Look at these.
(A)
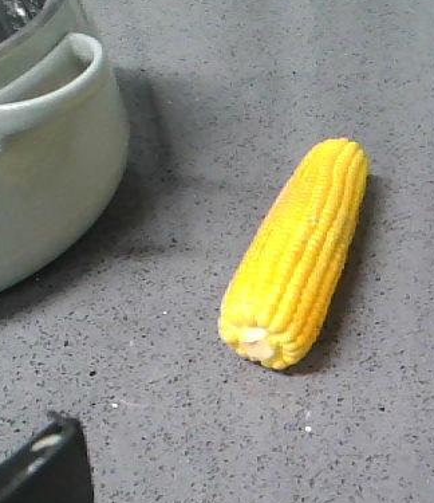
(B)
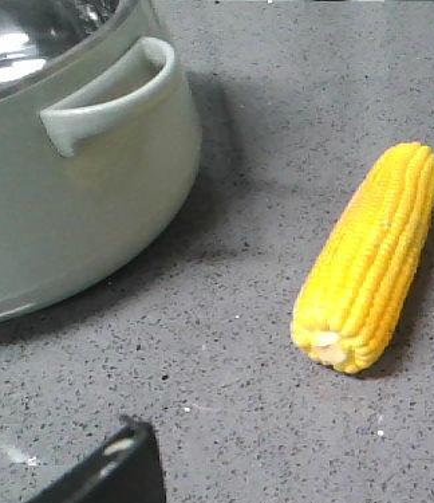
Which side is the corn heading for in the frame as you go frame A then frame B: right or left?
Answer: right
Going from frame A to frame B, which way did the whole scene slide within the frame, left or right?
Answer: right
